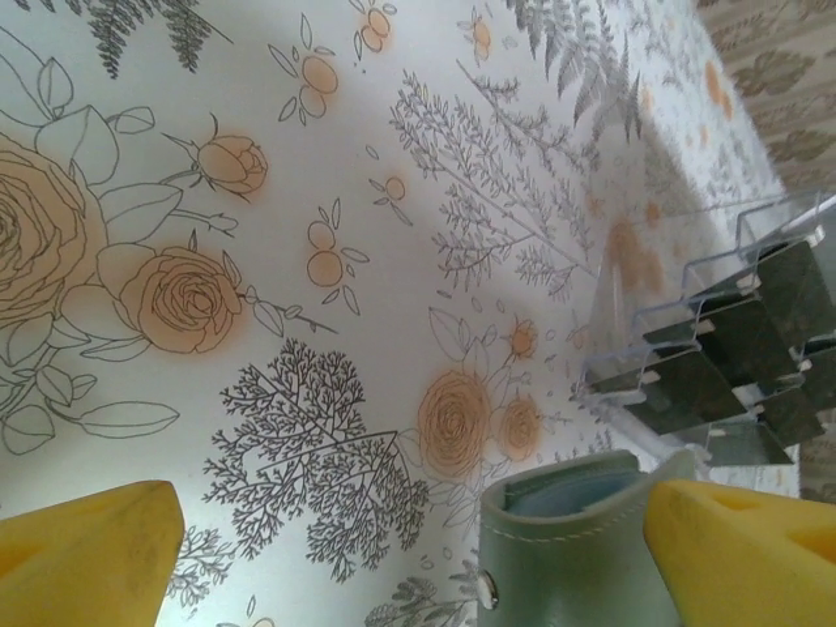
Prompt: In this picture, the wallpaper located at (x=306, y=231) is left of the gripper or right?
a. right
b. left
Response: b. left

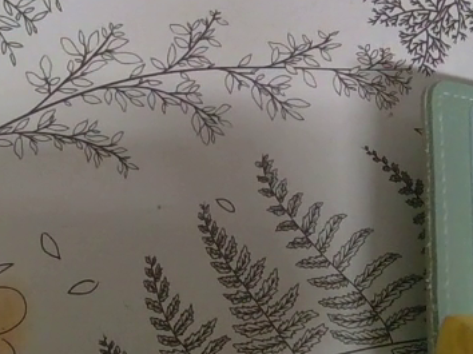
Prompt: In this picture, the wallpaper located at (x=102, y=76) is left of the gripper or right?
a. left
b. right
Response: a. left

